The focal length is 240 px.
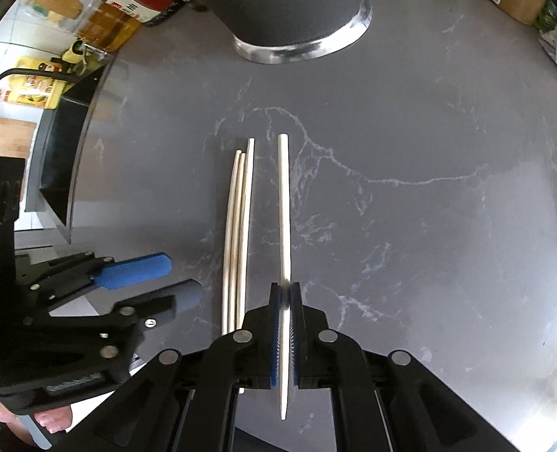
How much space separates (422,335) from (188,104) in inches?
9.42

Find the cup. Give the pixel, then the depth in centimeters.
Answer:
(297,35), 11.5 centimeters

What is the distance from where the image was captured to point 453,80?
0.315 ft

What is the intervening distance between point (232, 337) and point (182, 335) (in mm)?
137

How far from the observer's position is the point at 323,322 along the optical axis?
0.283 feet

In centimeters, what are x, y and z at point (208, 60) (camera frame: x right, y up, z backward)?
(-6.1, 14.4, -16.2)

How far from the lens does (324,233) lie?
132 mm

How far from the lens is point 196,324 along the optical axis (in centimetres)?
17.1

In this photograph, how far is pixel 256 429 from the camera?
0.513 ft

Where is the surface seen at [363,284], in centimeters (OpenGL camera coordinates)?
(4.8, -3.3, -12.4)

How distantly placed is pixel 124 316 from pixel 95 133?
0.30 meters

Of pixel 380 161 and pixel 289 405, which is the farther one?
pixel 289 405

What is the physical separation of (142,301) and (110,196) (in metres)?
0.18

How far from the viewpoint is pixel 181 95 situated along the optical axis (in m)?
0.17

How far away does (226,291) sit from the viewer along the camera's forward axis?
0.505 feet

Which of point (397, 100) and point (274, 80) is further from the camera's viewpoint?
point (274, 80)

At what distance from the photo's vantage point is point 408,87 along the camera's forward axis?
0.11 meters

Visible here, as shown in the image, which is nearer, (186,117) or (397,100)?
(397,100)
